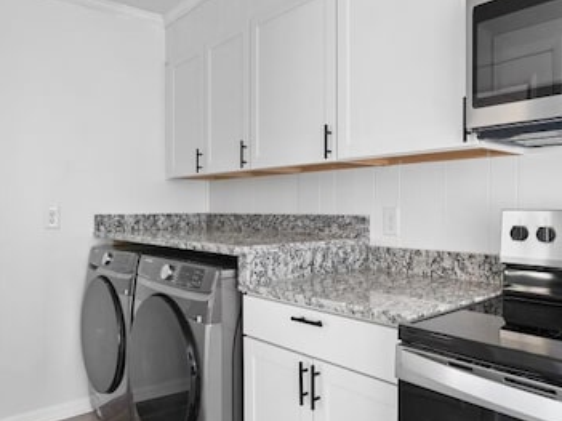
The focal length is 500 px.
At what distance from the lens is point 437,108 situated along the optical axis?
150 cm

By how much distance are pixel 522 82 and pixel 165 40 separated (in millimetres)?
2465

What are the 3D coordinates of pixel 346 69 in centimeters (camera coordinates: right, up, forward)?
(24, 51, 180)

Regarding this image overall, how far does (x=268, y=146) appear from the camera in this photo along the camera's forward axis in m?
2.23

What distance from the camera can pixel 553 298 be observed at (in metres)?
1.35

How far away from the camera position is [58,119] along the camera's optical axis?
9.23 feet

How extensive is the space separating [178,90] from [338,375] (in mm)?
2106

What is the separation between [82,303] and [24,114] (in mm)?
1060

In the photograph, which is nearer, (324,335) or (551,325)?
(551,325)

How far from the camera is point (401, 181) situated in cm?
201

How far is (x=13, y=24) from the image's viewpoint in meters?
2.67

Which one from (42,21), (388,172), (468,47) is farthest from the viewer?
(42,21)

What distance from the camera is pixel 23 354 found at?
2712mm

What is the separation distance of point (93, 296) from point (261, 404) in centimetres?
132

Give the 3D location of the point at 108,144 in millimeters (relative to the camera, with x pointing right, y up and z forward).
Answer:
(-1007, 386, 2981)

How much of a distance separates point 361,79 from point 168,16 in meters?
1.81

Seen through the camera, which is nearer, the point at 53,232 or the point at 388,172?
the point at 388,172

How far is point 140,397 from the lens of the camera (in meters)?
2.19

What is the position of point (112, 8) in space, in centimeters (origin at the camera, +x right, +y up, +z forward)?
(-98, 118, 297)

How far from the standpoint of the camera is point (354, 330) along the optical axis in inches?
54.3

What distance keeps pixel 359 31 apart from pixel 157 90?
5.78 ft

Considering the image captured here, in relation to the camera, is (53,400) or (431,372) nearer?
(431,372)

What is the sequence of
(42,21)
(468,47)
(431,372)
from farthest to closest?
(42,21), (468,47), (431,372)
